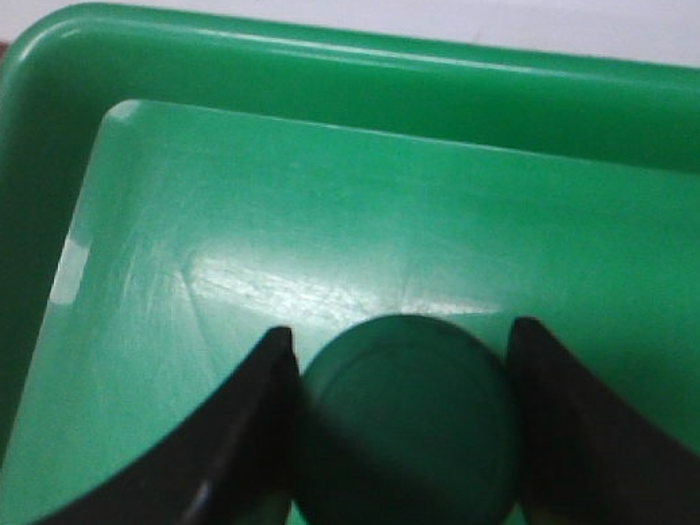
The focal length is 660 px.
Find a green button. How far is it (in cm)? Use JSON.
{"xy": [409, 428], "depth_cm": 9.9}
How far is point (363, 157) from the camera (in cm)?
19.6
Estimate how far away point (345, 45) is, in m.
0.176
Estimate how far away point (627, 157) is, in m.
0.184
